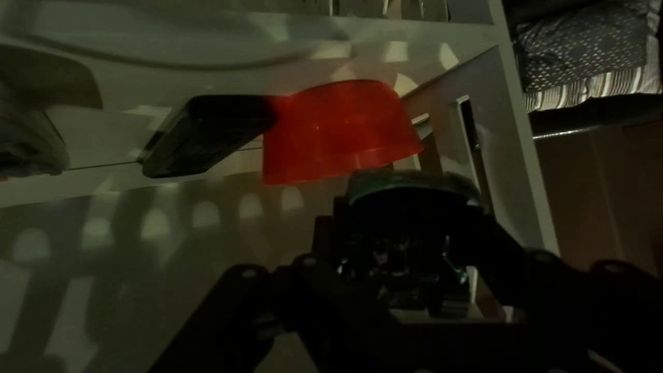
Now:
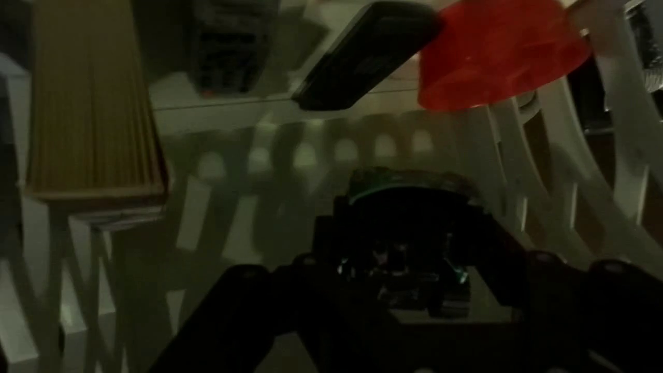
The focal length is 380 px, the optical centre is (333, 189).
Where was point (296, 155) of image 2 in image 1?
[144, 224]
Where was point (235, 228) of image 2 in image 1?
[64, 318]
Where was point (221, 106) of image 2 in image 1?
[44, 175]
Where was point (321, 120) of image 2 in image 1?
[175, 183]
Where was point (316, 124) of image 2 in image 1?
[170, 186]
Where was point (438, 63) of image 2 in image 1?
[275, 154]
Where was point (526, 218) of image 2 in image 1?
hidden
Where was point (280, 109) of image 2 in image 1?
[123, 173]
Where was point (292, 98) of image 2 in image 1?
[137, 161]
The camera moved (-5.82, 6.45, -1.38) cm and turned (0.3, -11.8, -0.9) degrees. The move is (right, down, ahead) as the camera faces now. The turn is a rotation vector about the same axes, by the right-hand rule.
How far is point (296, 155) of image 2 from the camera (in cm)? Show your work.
Match in image 1: (144, 224)
Lens distortion: small
Without the rotation = (144, 224) rotated by (-0.3, 11.8, 0.9) degrees = (233, 221)
Parallax in y = 221 - 155 = 66 px
Pixels from centre = 221 - 189 = 32 px
Depth = (focal length × move down - pixels from centre × move ahead) / parallax = (380 × 6.45 - 32 × (-1.38)) / 66 = (2451 - (-44.16)) / 66 = 2495.16 / 66 = 37.8 cm
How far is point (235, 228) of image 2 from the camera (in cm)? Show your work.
Match in image 1: (64, 318)
Lens distortion: small
Without the rotation = (64, 318) rotated by (-0.3, 11.8, 0.9) degrees = (166, 303)
Parallax in y = 303 - 228 = 75 px
Pixels from centre = 303 - 189 = 114 px
Depth = (focal length × move down - pixels from centre × move ahead) / parallax = (380 × 6.45 - 114 × (-1.38)) / 75 = (2451 - (-157.32)) / 75 = 2608.32 / 75 = 34.8 cm
